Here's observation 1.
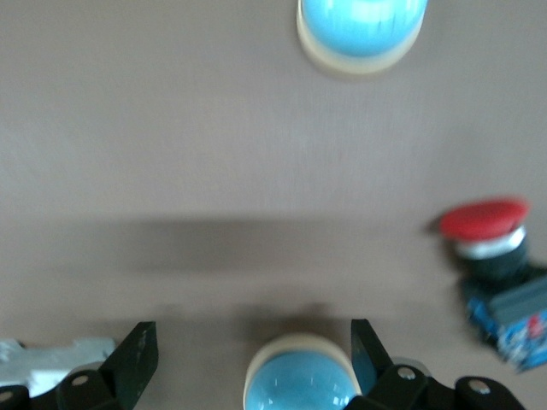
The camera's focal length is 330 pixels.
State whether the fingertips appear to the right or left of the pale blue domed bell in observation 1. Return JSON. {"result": "left"}
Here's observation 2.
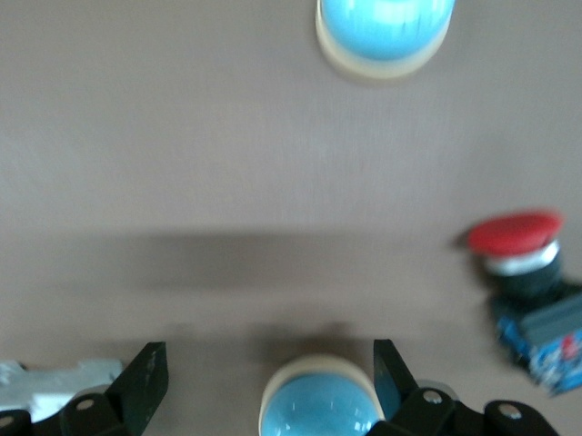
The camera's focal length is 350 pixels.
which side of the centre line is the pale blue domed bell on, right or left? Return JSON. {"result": "right"}
